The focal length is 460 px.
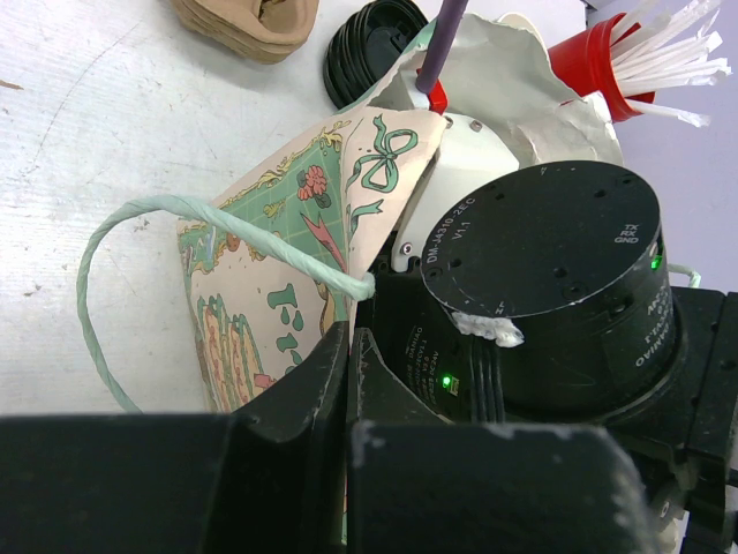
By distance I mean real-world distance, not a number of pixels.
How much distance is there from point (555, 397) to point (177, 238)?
28.2 centimetres

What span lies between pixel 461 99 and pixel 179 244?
225 mm

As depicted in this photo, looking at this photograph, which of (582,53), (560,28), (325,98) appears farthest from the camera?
(560,28)

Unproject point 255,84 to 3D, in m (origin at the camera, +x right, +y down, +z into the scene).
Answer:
(-0.094, -0.167, 0.381)

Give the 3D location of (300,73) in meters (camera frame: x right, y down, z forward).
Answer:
(-0.060, -0.188, 0.407)

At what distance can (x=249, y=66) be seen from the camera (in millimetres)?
379

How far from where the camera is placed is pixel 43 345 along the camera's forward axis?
286 mm

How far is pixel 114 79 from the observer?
12.53 inches

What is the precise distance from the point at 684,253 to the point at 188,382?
661 mm

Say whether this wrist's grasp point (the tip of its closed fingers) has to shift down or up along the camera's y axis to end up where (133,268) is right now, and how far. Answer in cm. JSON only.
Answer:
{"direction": "up", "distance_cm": 2.7}

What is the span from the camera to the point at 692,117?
1.446 ft

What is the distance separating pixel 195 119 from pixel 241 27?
0.081 meters

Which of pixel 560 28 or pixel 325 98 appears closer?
pixel 325 98

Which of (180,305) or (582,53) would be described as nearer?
(180,305)

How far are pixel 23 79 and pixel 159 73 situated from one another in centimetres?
8.5

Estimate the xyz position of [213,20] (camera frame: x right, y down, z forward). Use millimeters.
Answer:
(-102, -175, 301)

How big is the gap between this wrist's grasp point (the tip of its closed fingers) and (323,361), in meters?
0.043

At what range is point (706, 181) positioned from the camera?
61.8cm

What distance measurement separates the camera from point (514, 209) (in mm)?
145

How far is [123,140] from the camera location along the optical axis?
0.320m

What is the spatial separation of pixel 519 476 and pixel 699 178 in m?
0.763

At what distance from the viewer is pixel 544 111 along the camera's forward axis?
194 millimetres

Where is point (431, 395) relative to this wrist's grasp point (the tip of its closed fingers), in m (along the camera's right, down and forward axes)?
(0.029, 0.024, 0.016)

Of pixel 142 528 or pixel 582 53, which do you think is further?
pixel 582 53

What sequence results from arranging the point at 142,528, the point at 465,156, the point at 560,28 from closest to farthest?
1. the point at 142,528
2. the point at 465,156
3. the point at 560,28

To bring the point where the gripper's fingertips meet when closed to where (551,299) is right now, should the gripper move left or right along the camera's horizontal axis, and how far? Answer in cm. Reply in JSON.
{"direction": "right", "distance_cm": 5.2}

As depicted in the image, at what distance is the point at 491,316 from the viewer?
0.397 ft
